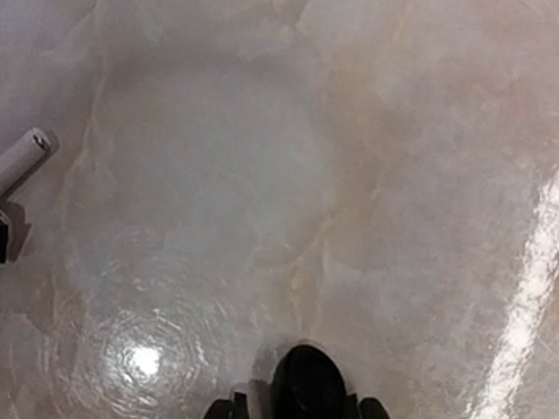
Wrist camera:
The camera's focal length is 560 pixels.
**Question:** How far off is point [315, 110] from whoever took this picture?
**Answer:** 11.1 cm.

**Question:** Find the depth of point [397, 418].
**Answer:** 10.2 cm.

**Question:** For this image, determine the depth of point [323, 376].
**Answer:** 10.0 cm.

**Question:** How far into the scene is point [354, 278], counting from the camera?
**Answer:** 10.6 cm.

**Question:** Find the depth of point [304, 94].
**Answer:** 11.1 cm.

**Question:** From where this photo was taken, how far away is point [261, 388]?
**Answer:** 10.4 cm.

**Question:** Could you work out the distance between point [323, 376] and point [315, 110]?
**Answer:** 5.2 cm.

